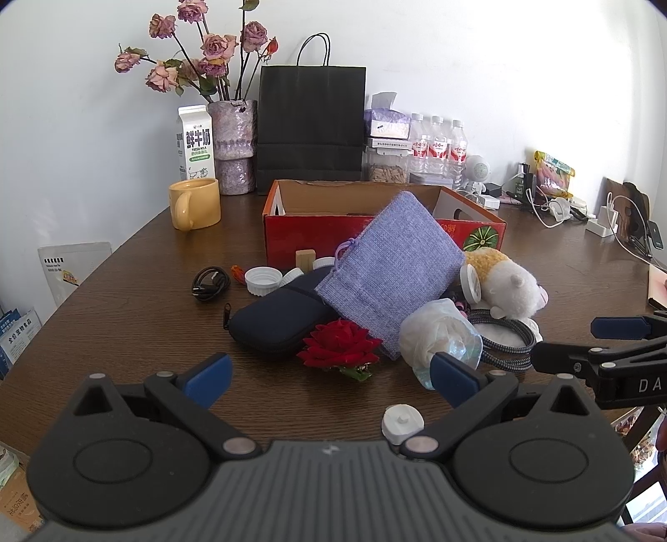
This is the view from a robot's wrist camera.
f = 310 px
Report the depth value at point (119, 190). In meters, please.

0.781 meters from the camera.

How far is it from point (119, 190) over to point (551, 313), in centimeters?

About 109.3 centimeters.

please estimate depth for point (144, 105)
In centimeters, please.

Around 67.3 centimeters.

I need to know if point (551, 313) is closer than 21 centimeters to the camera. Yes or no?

No.

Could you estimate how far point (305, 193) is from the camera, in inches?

Approximately 21.9 inches.

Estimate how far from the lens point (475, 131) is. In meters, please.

It's roughly 0.794 meters from the lens.

